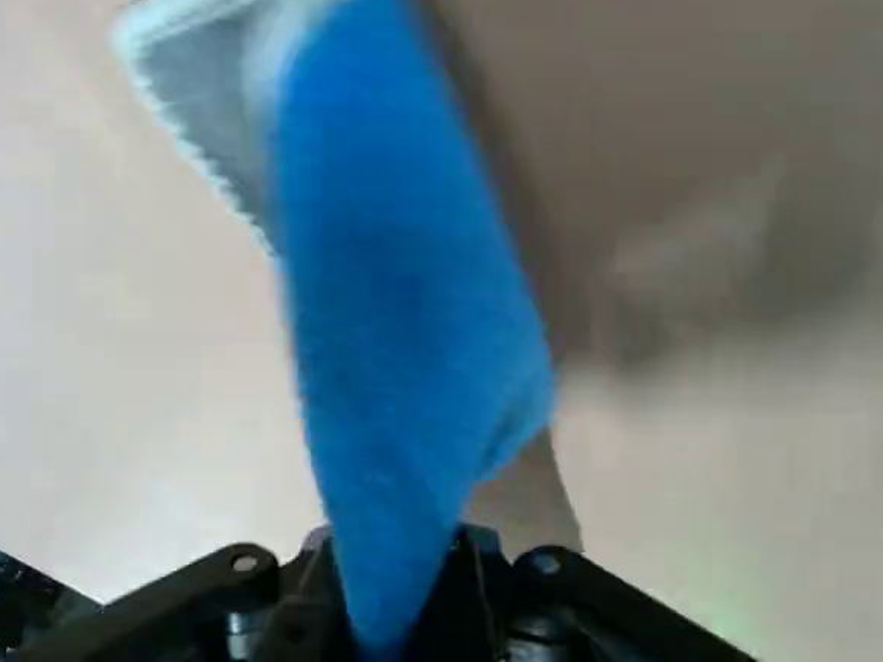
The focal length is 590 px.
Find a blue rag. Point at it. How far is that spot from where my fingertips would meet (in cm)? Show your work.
Where the fingertips would meet: pixel (415, 496), depth ~ 15.6 cm
Blue rag: pixel (422, 356), depth ~ 10.6 cm
Ahead = object depth - fingertip depth = 10.6 - 15.6 = -5.0 cm
Right of the fingertips ~ 0.4 cm
Down from the fingertips ~ -4.1 cm
Total distance = sqrt(ahead**2 + right**2 + down**2) = sqrt((-5.0)**2 + 0.4**2 + (-4.1)**2) = 6.5 cm
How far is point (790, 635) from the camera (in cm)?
20.5
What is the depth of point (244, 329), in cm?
15.0
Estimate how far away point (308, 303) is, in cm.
10.4
